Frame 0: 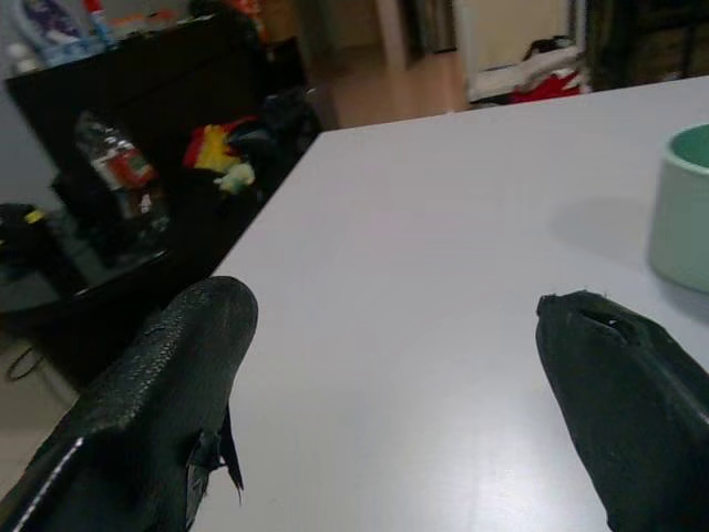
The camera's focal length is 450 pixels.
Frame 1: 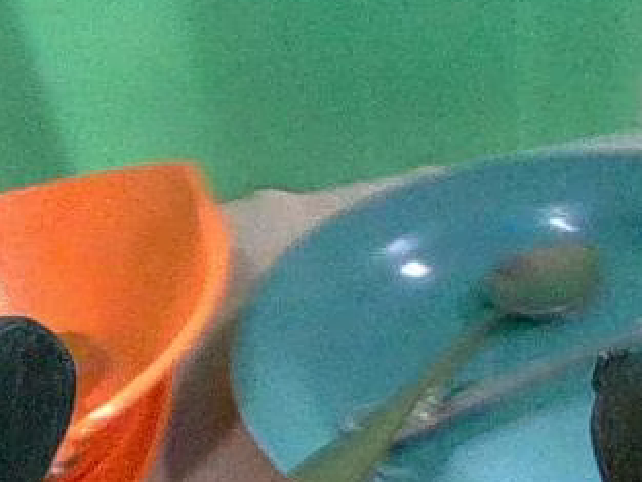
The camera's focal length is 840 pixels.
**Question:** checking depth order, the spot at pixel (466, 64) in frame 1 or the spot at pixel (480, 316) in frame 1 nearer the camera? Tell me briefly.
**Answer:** The spot at pixel (480, 316) in frame 1, by the look of it.

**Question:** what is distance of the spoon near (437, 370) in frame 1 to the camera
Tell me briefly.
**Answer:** Maybe 27.7 centimetres.

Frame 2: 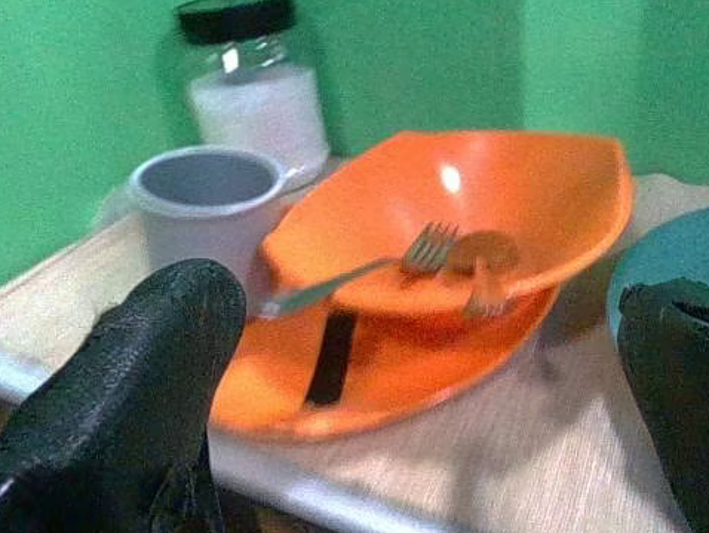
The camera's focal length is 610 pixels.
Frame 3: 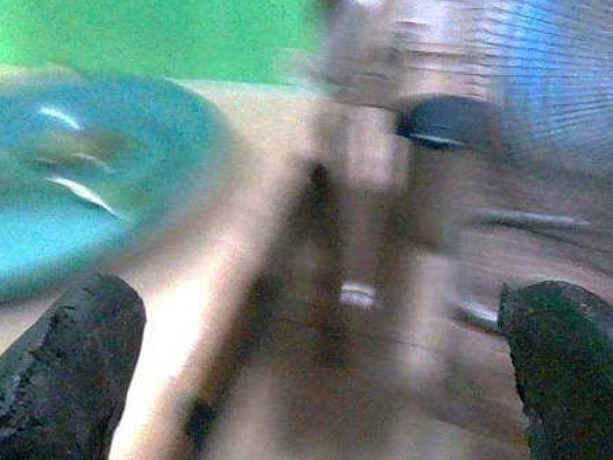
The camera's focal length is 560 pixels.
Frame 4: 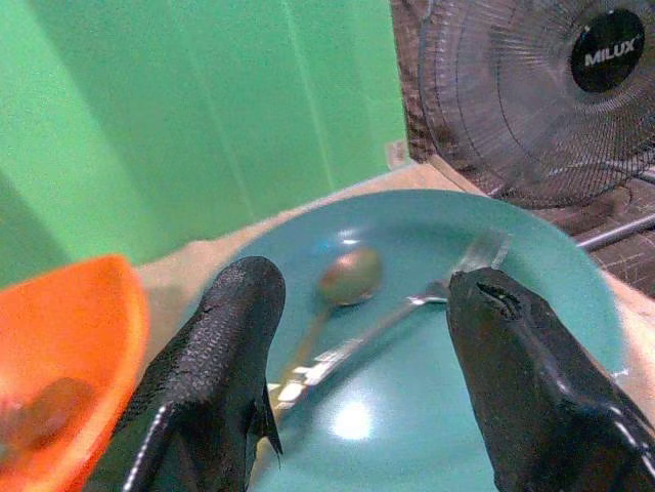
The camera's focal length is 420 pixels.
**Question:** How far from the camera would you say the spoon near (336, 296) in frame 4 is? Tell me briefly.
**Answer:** 25.6 centimetres from the camera.

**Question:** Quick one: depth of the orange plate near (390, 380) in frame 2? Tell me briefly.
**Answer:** 29.3 centimetres.

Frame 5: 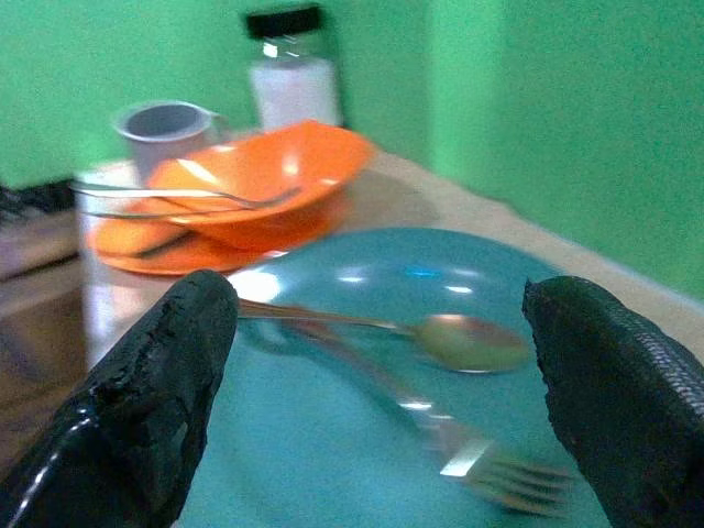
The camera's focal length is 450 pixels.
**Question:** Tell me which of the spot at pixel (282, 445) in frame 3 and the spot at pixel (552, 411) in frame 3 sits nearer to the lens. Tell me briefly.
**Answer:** Going with the spot at pixel (552, 411) in frame 3.

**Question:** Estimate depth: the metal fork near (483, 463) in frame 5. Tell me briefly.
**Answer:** I'd estimate 18.6 centimetres.

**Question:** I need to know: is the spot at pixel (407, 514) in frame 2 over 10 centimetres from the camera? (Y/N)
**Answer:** Y

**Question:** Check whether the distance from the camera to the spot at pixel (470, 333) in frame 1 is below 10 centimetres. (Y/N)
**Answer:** N

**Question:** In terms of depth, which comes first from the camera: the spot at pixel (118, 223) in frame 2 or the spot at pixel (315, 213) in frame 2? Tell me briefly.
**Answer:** The spot at pixel (315, 213) in frame 2, I think.

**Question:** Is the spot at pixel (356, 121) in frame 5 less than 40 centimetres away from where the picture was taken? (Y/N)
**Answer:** N

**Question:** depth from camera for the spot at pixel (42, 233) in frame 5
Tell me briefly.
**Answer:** Around 85.2 centimetres.

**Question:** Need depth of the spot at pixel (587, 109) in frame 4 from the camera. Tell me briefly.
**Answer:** About 54.2 centimetres from the camera.

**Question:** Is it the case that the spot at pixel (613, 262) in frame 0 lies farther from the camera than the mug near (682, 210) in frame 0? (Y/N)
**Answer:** Y

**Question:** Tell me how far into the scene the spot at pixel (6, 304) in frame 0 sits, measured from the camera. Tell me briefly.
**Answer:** Around 102.0 centimetres.

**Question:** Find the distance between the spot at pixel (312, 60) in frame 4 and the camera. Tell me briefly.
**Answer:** Approximately 33.3 centimetres.

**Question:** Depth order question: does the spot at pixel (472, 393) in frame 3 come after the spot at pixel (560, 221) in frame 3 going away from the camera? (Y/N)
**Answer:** N

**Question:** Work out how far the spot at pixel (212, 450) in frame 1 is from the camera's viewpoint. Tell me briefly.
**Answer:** 28.1 centimetres or so.

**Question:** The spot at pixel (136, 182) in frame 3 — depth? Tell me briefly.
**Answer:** About 30.1 centimetres.

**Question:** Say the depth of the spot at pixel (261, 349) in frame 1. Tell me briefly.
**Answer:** Roughly 28.2 centimetres.

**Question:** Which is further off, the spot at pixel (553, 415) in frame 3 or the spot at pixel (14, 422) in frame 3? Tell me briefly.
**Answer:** The spot at pixel (553, 415) in frame 3, by depth.

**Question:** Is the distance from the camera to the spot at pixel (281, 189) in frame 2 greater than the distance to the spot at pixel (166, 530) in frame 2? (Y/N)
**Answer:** Y

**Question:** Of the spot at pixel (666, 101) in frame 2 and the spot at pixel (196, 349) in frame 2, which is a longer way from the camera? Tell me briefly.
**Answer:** My answer is the spot at pixel (666, 101) in frame 2.

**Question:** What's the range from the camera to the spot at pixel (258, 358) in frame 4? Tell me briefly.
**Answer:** About 7.8 centimetres.

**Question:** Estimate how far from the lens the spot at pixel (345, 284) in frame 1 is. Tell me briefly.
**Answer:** Estimated at 31.8 centimetres.

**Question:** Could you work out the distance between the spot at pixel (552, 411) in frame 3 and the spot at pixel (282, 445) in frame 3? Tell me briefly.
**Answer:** Close to 85.7 centimetres.

